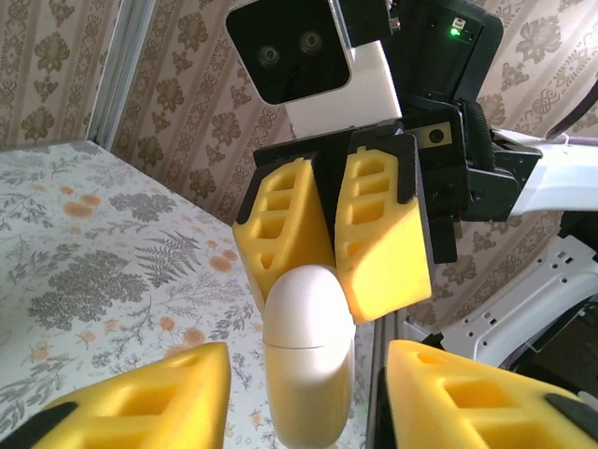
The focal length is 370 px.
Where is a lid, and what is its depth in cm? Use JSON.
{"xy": [306, 312], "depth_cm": 8.3}
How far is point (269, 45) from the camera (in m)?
0.144
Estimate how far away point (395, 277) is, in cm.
10.5
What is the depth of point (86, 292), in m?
0.448
